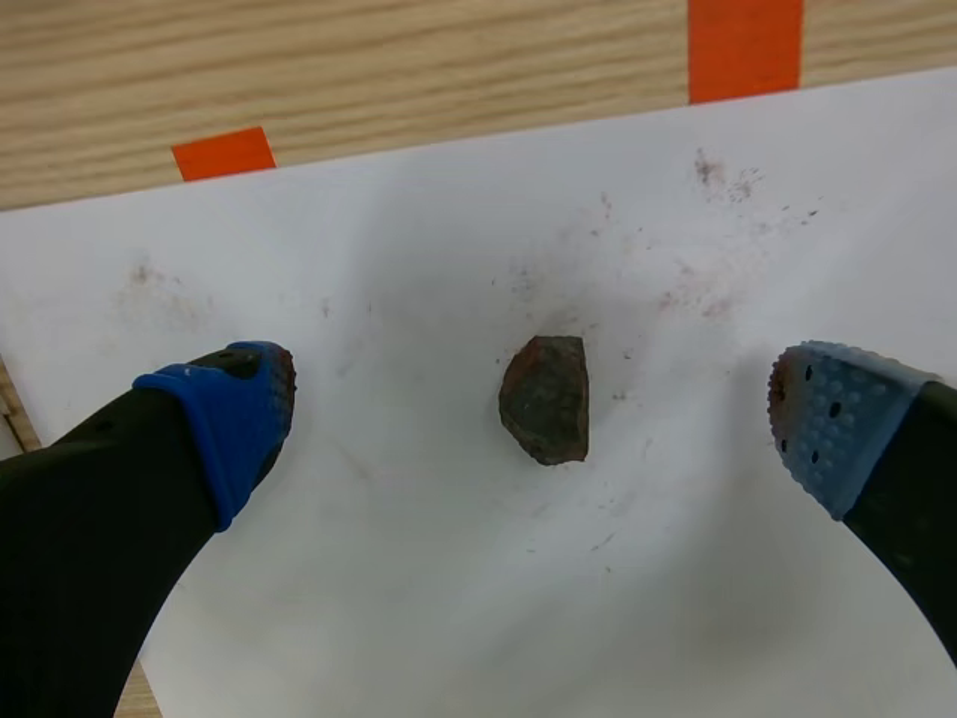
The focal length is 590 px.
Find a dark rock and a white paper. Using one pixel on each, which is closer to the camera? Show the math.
Dark rock: at (543, 397), depth ≈ 11.5 cm
White paper: at (413, 572), depth ≈ 15.6 cm
Compare the depths: 11.5 < 15.6
Closer to the camera: dark rock
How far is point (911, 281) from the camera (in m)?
0.12
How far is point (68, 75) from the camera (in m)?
0.12
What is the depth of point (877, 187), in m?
0.11
